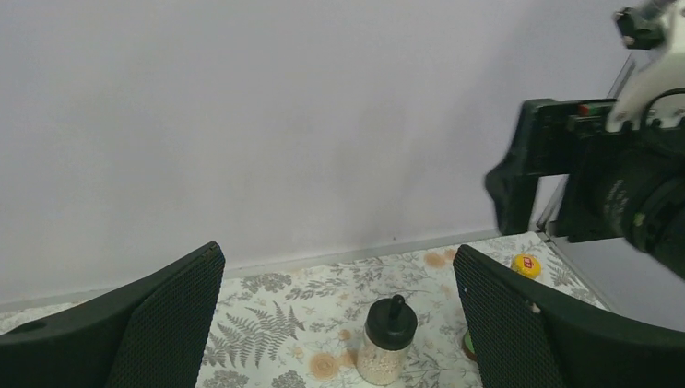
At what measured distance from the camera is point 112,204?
531 mm

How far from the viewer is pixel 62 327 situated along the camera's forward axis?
7.0cm

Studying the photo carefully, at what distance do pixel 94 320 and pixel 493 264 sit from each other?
0.102 meters

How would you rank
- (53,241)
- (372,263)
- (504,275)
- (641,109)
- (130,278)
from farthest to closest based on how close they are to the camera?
(372,263), (130,278), (53,241), (641,109), (504,275)

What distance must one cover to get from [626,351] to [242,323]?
58.0 cm

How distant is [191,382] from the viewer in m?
0.115

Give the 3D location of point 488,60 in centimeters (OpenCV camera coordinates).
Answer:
(21.0, -19.2, 57.0)

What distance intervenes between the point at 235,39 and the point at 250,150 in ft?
0.489

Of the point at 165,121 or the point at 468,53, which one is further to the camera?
the point at 468,53

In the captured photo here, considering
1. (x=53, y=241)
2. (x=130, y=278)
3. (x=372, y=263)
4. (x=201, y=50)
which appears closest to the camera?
(x=201, y=50)

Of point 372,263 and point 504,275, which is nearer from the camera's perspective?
point 504,275

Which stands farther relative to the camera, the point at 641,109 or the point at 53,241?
the point at 53,241

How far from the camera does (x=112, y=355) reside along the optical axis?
76mm

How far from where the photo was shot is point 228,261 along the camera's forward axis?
25.97 inches

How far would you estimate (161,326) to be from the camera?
0.097 meters

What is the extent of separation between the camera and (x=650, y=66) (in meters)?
0.219

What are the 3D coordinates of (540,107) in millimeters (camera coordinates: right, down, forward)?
(121, -53, 240)

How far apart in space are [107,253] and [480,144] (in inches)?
24.01

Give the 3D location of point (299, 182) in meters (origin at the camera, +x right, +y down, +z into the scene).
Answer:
(-0.065, -0.018, 0.603)

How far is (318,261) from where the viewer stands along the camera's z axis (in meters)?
0.695

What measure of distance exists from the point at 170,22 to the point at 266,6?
10.4 centimetres

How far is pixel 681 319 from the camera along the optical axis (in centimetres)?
63.4

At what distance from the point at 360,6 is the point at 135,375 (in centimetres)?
47.1
